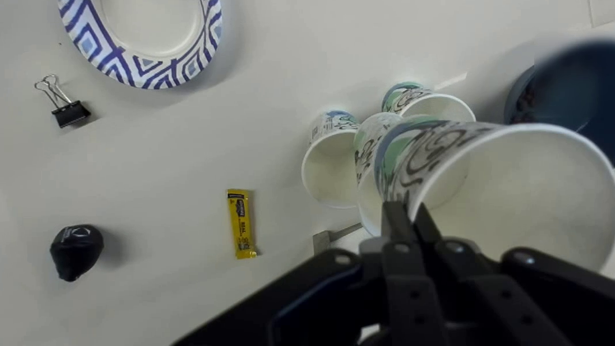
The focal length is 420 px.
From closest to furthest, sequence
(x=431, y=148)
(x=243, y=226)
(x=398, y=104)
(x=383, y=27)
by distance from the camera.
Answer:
1. (x=431, y=148)
2. (x=398, y=104)
3. (x=383, y=27)
4. (x=243, y=226)

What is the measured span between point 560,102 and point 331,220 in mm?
332

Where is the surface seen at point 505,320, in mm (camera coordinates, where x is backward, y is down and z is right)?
(-86, 31, 41)

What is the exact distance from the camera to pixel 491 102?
0.52 m

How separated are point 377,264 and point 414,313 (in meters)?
0.04

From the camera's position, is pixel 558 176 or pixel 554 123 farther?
pixel 554 123

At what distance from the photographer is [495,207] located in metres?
0.20

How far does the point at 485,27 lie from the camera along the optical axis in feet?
1.56

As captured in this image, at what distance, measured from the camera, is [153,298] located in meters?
0.63

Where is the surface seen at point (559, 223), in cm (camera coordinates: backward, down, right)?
(-17.9, 2.2, 11.0)

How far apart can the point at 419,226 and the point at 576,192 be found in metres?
0.08

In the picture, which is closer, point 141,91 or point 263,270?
point 141,91

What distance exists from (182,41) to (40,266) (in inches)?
14.78

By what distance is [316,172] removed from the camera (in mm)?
453

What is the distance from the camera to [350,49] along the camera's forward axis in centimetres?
48.1

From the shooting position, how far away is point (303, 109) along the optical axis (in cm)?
51.1

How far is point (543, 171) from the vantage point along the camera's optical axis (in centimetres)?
18.1

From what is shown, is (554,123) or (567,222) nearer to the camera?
(567,222)

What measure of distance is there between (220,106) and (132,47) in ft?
0.36

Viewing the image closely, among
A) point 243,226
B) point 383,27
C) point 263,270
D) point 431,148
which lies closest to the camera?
point 431,148

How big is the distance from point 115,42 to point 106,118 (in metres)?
0.09

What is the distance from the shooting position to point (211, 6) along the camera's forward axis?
0.42 metres

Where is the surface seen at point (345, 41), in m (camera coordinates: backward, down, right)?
(-0.477, -0.149, 0.043)
